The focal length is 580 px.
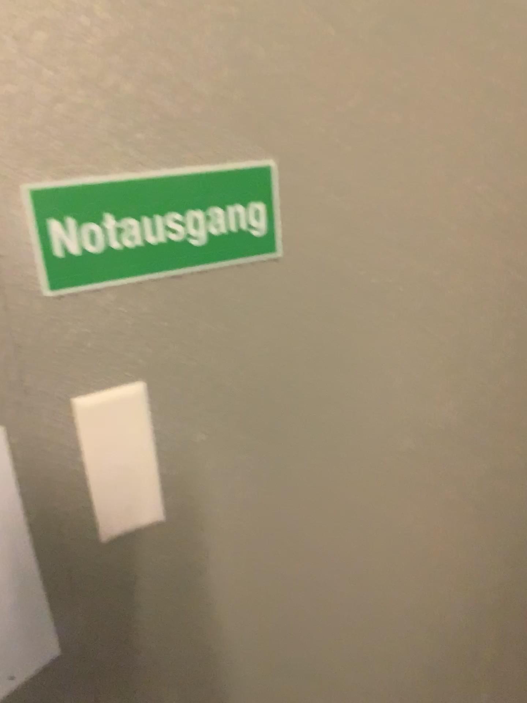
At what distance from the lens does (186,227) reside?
2.28 ft

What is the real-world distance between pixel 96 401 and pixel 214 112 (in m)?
0.37

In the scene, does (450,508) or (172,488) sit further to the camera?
(450,508)

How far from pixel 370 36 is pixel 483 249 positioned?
350 millimetres

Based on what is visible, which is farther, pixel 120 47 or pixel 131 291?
pixel 131 291

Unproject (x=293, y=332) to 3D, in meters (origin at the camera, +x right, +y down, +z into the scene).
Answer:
(0.04, -0.02, 0.80)

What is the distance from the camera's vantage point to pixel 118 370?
707 mm

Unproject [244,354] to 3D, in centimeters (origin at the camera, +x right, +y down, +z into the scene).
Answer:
(-2, 1, 78)

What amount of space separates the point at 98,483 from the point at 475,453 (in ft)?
2.08

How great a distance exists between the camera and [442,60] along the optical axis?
2.53ft

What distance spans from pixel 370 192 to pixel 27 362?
0.49 metres

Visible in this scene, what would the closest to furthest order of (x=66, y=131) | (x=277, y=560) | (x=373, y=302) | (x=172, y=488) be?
1. (x=66, y=131)
2. (x=172, y=488)
3. (x=373, y=302)
4. (x=277, y=560)

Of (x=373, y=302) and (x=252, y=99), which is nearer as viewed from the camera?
(x=252, y=99)

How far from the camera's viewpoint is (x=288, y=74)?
699 millimetres

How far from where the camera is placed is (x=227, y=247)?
0.73 metres

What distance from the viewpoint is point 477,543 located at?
42.0 inches

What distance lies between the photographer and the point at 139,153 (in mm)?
646

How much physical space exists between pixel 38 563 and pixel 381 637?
654mm

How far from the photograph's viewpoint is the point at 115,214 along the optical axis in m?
0.65

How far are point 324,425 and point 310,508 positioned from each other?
14 centimetres

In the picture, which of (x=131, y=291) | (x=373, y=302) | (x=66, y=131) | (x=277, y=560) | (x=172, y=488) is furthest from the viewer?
(x=277, y=560)

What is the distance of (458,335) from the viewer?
91cm

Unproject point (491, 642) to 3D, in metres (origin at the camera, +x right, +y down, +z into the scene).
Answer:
(0.45, 0.59, 1.15)
